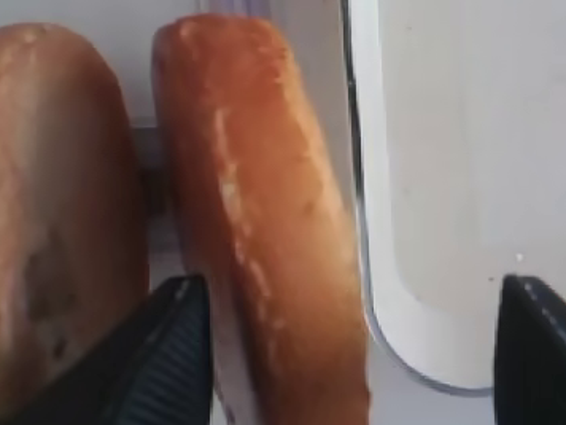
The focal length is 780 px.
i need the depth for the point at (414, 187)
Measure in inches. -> That's 8.0 in.
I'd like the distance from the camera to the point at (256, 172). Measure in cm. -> The camera is 11.2 cm from the point at (256, 172).
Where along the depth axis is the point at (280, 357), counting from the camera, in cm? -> It's 11.3 cm away.
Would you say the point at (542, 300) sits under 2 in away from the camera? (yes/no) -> No.
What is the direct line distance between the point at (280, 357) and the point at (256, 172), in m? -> Just about 0.026 m.
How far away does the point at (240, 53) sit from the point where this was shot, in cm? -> Approximately 12.4 cm.
